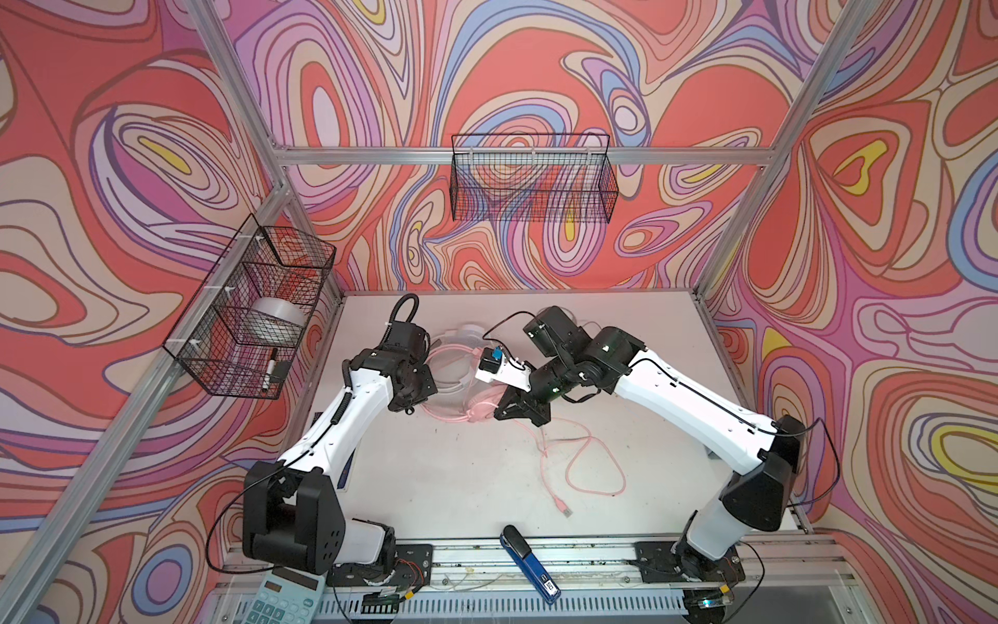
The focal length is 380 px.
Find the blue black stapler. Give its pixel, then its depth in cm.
(542, 580), 69.4 cm
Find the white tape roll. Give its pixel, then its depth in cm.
(267, 319), 70.9 cm
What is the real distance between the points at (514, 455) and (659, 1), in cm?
99.5
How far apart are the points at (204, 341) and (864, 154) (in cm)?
125.9
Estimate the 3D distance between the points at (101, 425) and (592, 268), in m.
1.147
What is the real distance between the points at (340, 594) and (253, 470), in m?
0.447
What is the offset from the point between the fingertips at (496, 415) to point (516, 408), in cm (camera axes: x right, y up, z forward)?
3.6, 1.4, -1.1
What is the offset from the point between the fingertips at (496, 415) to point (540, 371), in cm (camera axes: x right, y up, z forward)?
7.3, 8.8, -7.5
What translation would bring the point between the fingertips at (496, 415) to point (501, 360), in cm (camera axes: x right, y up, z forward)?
0.9, 10.6, -8.8
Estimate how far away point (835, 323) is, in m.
0.774
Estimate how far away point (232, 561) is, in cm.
75.2
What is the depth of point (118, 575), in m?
0.544
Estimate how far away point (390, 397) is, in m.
0.587
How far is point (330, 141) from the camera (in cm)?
91.7
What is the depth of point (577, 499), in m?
0.831
